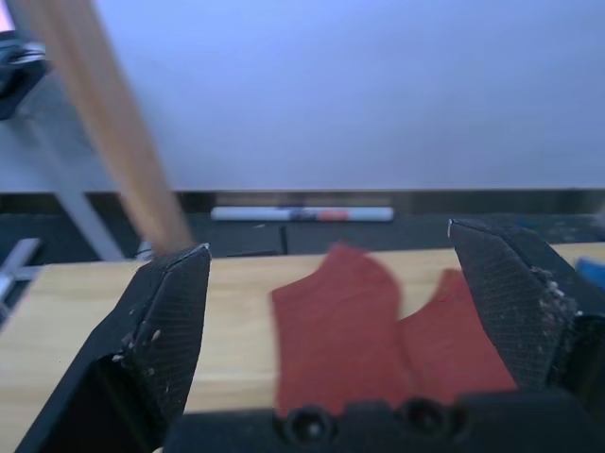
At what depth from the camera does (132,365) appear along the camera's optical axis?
0.201 feet

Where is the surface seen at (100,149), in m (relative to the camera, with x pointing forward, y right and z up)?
(0.284, -0.156, 0.057)

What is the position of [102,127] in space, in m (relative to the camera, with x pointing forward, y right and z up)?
(0.276, -0.150, 0.071)

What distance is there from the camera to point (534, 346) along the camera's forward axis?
2.71 inches

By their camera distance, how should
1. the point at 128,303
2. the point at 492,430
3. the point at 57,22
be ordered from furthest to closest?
the point at 57,22
the point at 128,303
the point at 492,430

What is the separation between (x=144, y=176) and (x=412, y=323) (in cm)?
24.1

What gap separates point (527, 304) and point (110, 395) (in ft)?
0.247

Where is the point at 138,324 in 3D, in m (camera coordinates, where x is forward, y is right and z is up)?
(0.064, -0.029, -0.017)

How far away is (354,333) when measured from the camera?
262 mm

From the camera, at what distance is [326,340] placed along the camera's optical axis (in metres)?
0.262

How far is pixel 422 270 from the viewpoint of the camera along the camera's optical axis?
0.303 m

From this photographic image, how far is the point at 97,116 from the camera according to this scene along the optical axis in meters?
0.271

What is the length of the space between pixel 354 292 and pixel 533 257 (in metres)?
0.217

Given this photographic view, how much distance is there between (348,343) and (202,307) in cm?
18.1

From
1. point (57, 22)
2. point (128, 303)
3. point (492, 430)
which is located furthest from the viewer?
point (57, 22)

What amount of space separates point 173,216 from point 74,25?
16.3 cm

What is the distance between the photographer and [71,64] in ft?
0.822

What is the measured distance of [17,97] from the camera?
0.667m

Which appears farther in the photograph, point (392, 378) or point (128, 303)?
point (392, 378)

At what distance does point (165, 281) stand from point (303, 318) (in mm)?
213

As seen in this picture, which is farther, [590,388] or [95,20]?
[95,20]

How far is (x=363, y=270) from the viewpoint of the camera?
0.975 ft
